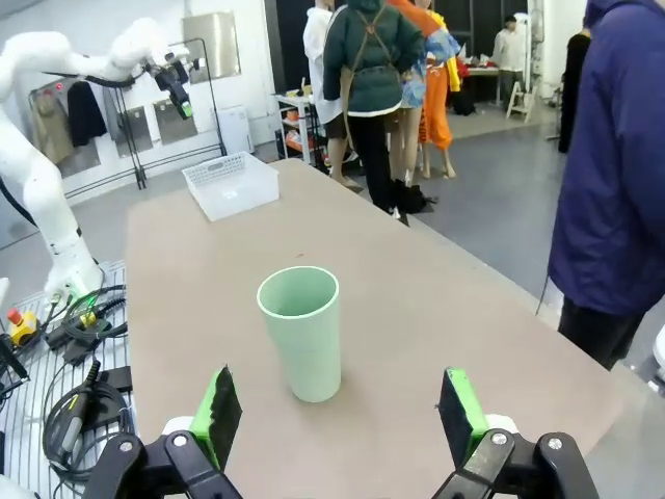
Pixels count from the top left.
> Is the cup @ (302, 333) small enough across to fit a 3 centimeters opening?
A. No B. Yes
A
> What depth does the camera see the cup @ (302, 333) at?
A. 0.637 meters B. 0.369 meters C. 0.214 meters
B
